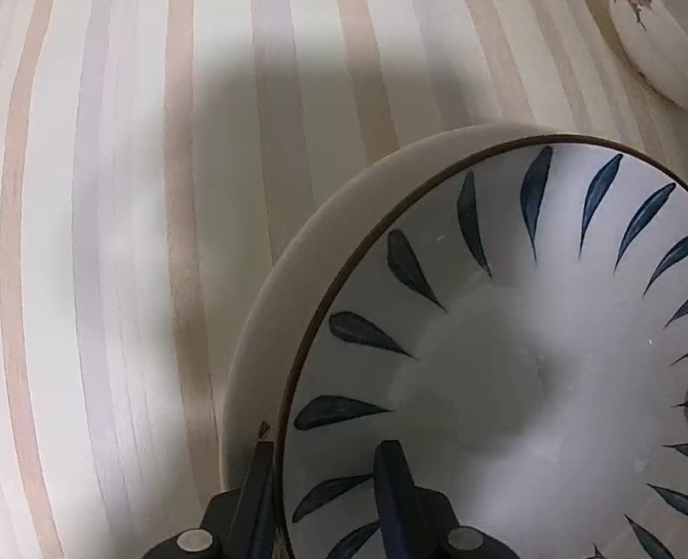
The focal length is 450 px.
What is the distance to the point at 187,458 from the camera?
0.14 meters

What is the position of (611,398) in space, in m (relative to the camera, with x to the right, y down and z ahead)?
(0.096, 0.039, 0.137)

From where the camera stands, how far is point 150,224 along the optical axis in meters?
0.15

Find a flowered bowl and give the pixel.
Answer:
[682,28]

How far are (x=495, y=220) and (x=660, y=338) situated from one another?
0.262 ft

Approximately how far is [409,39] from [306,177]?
0.260ft

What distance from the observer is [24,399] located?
0.456ft

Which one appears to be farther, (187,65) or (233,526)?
(187,65)

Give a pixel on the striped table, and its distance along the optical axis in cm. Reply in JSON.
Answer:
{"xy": [63, 219], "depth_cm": 15.1}

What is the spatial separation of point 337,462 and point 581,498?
96 millimetres

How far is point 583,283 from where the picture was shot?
13.8 cm

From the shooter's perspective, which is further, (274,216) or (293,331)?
(274,216)

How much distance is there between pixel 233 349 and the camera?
0.493 feet

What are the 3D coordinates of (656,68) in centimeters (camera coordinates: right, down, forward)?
(15.6, -11.2, 16.9)

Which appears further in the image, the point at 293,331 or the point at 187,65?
the point at 187,65

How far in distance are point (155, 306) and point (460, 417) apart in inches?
4.31

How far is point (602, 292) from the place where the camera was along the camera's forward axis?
5.42 inches

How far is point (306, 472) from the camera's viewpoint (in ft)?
0.35

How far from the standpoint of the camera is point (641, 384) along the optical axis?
135 millimetres
